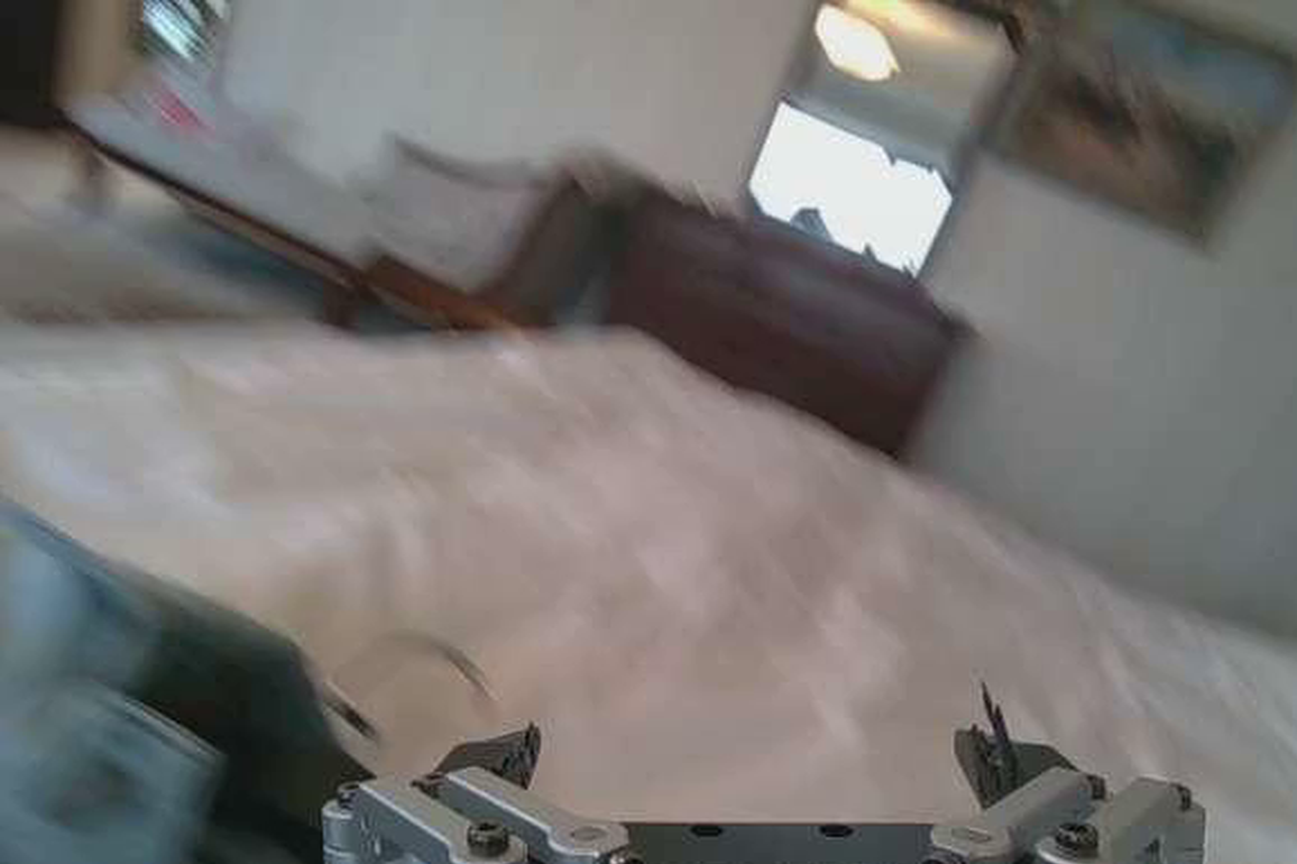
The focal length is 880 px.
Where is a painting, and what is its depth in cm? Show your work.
Position in the image: (1150, 106)
Edges: (1033, 54), (1260, 151)
Size in the image = √((1260 - 1033)² + (151 - 54)²) = 247 px
True size ≈ 78.9 cm
Distance from the camera = focal length · true size / size in the image = 880 · 78.9 / 247 = 281.1 cm
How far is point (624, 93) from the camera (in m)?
3.24
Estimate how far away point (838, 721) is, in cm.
52.6
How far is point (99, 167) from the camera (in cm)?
303.6
